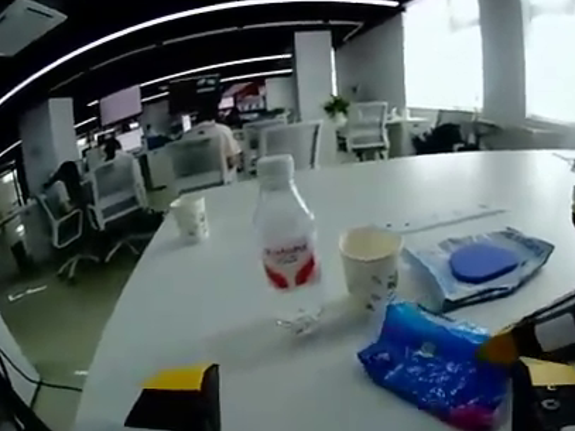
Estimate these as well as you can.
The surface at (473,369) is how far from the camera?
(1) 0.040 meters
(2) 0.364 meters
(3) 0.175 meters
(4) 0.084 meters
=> (3)
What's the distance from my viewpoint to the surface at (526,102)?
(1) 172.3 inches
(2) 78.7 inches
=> (2)
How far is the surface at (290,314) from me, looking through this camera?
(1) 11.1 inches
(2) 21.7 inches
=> (1)
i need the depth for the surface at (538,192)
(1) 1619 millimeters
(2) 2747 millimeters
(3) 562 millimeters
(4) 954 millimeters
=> (3)
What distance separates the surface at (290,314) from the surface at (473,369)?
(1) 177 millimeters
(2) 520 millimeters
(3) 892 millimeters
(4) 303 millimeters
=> (1)
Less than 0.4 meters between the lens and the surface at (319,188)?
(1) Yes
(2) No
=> (2)
